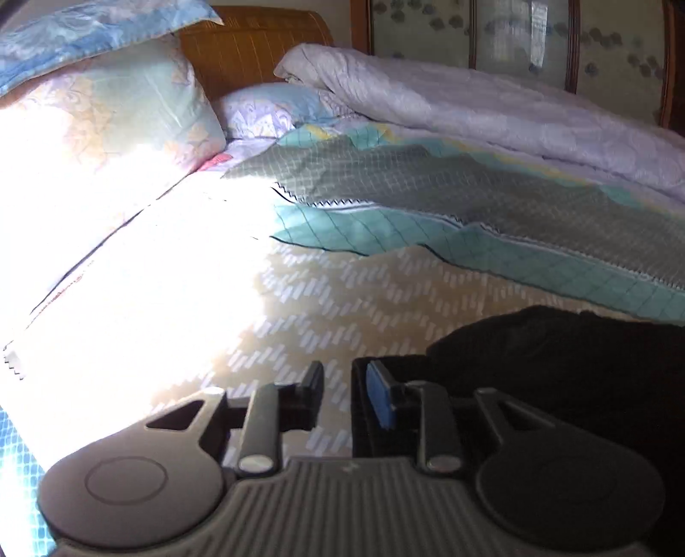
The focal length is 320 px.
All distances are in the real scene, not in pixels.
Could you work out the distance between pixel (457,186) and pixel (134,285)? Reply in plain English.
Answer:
About 16.6 inches, straight-line.
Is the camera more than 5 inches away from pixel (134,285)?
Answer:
yes
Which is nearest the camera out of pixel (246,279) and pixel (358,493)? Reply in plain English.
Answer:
Pixel (358,493) is nearer the lens.
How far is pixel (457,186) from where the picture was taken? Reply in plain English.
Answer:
Estimated at 15.9 inches.
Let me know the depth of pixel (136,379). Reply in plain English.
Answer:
Approximately 8.0 inches.
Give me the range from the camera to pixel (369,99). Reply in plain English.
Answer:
Pixel (369,99) sits about 29.6 inches away.
